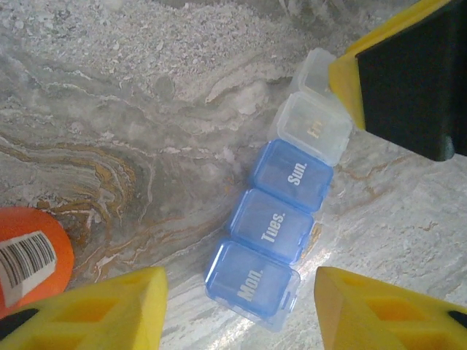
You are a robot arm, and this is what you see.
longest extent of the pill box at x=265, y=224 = 4 cm.
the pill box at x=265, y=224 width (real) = 3 cm.
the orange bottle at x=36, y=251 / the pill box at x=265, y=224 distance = 10 cm.
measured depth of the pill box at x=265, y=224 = 14 cm.
